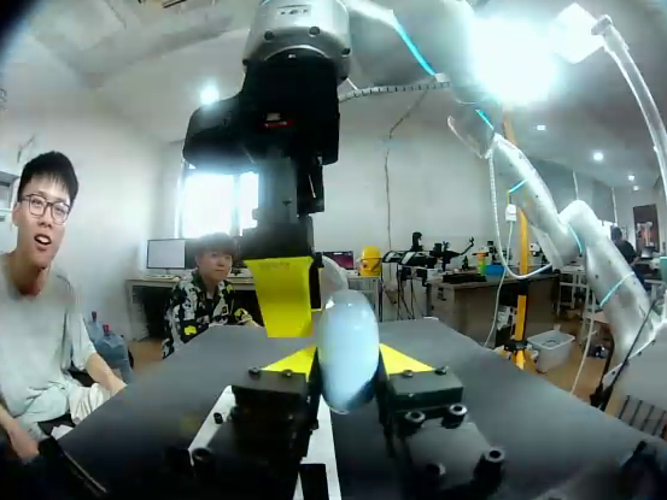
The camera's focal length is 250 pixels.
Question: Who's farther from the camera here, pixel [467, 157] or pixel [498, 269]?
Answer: pixel [467, 157]

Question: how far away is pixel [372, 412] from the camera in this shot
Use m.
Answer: 0.28 meters

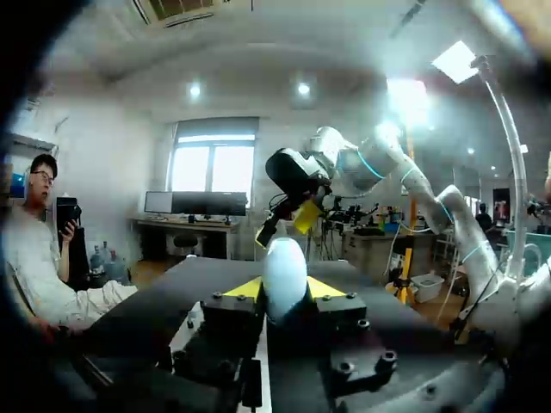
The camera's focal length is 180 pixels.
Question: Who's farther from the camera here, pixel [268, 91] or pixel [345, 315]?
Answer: pixel [268, 91]

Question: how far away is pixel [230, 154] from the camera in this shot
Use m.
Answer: 2.85 meters

